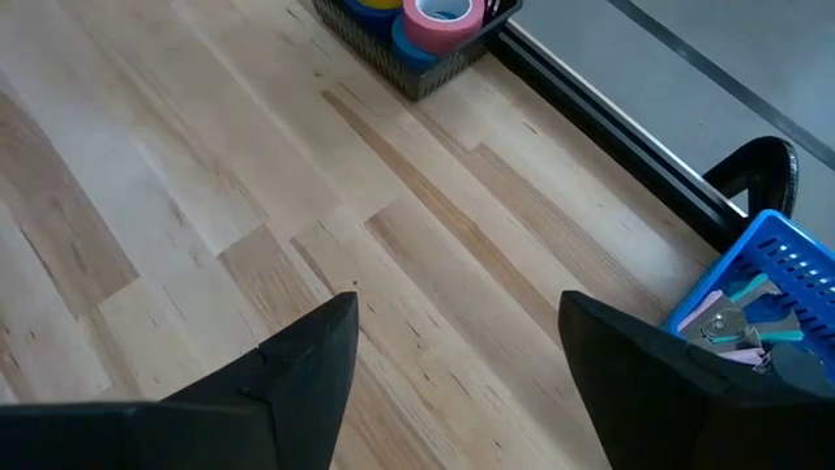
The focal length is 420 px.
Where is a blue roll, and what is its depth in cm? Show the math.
Pixel: (419, 59)
Endpoints: (392, 26), (427, 69)
Size in the image = sqrt((427 - 392)^2 + (69 - 26)^2) = 55 px
True size: about 4.3 cm
Distance = focal length * true size / size in the image = 420 * 4.3 / 55 = 32.8 cm
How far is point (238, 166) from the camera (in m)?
0.310
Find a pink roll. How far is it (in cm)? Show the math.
Pixel: (441, 20)
Endpoints: (405, 27), (480, 27)
Size in the image = 480 - 405 = 75 px
True size: about 5.7 cm
Distance = focal length * true size / size in the image = 420 * 5.7 / 75 = 31.9 cm
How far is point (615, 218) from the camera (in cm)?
31.2
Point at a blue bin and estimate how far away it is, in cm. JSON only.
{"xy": [775, 250], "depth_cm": 26.4}
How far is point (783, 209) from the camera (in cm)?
27.0
